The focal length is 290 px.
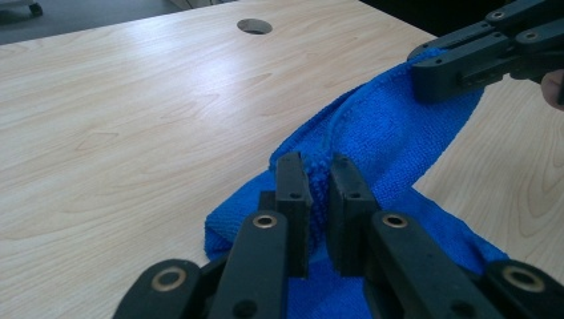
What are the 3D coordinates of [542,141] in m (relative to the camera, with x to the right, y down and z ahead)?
(0.285, -0.020, 0.315)

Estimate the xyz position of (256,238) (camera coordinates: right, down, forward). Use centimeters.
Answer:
(-0.6, 1.7, 6.4)

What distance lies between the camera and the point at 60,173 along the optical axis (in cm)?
20.5

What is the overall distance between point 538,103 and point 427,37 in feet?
0.596

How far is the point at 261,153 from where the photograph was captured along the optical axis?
0.806 ft

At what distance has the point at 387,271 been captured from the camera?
6.1 centimetres

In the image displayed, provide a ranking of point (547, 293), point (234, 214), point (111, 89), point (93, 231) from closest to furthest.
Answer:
point (547, 293)
point (234, 214)
point (93, 231)
point (111, 89)

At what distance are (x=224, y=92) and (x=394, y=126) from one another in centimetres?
19.8

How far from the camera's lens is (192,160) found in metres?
0.230

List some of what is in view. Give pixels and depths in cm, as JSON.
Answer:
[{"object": "cloth", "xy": [386, 133], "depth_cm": 13.8}]

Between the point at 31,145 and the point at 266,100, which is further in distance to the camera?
the point at 266,100

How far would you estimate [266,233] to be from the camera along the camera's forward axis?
66mm

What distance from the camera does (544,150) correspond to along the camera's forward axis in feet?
0.994

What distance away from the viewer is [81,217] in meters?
0.186

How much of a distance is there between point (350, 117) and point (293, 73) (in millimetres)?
220

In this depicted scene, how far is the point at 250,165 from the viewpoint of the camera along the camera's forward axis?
9.24 inches

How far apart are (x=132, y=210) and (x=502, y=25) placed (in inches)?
9.31
